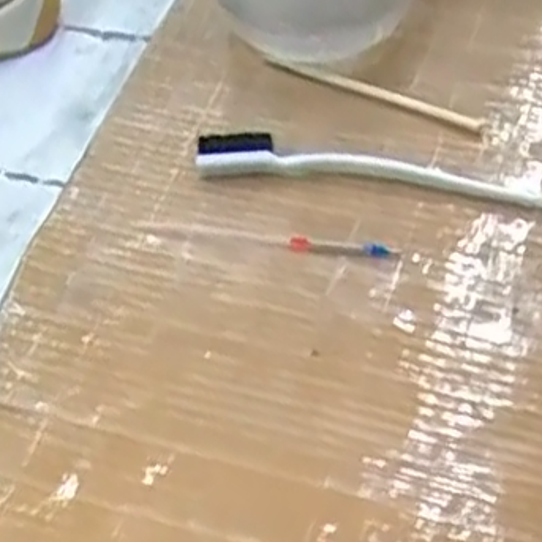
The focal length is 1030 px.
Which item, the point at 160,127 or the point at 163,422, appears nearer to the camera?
the point at 163,422

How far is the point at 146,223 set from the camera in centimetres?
49.9

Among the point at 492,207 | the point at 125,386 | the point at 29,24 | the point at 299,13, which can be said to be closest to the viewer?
the point at 125,386

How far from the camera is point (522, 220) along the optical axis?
18.86 inches

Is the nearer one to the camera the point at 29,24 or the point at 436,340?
the point at 436,340

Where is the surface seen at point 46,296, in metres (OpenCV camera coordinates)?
(-0.104, 0.012, 0.478)

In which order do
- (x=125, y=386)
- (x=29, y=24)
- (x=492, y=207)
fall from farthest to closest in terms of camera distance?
(x=29, y=24)
(x=492, y=207)
(x=125, y=386)

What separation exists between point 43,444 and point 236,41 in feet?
0.836

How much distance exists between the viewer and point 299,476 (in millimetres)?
415

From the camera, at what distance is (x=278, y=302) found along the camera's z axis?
1.538 feet

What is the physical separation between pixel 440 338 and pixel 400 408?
0.125ft

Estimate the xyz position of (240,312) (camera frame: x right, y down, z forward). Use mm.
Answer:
(-14, 19, 466)

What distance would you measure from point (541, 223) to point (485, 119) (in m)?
0.074

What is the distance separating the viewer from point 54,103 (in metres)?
0.611

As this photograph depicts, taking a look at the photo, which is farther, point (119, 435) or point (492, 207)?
point (492, 207)

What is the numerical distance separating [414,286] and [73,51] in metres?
0.297

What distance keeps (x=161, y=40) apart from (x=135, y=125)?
0.208 feet

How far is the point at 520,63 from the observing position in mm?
551

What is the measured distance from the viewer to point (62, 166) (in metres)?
0.581

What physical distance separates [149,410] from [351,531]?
10.1cm

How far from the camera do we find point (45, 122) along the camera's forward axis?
60.3cm

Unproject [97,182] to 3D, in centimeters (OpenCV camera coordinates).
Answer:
(-8.8, -4.5, 52.1)

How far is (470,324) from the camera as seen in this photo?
0.453 m
